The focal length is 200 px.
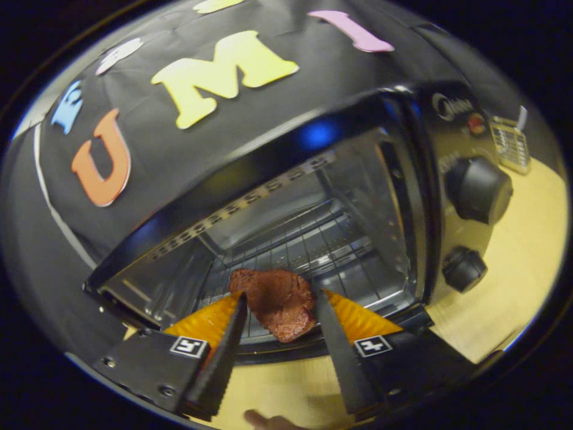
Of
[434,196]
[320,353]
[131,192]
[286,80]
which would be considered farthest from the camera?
[131,192]

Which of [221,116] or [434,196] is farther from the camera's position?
[221,116]

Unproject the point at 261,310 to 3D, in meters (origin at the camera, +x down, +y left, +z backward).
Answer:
(0.093, 0.021, -0.146)

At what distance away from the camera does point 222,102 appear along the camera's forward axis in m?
0.368

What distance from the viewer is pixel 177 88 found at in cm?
33.3

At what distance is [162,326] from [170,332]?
14.0 cm

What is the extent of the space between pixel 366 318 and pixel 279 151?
111 millimetres

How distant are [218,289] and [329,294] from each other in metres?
0.182

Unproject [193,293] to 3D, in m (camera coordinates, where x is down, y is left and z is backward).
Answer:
(0.128, 0.133, -0.230)

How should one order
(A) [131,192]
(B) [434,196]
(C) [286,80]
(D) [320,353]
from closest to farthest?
(B) [434,196]
(D) [320,353]
(C) [286,80]
(A) [131,192]

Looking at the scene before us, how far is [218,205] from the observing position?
79 mm

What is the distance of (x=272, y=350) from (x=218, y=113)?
509 millimetres

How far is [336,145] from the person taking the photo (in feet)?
0.223

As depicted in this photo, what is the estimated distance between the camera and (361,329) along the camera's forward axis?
79mm

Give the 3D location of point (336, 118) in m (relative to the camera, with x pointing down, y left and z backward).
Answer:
(-0.043, -0.020, -0.064)

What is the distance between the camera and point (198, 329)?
79mm

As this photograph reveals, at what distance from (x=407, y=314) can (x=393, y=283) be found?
37 mm

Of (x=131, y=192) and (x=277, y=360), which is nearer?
(x=277, y=360)

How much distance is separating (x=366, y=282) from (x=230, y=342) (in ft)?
0.445

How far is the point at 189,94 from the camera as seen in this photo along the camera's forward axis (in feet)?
1.138

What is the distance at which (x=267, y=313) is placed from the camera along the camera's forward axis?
0.141m

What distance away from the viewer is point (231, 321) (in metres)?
0.093
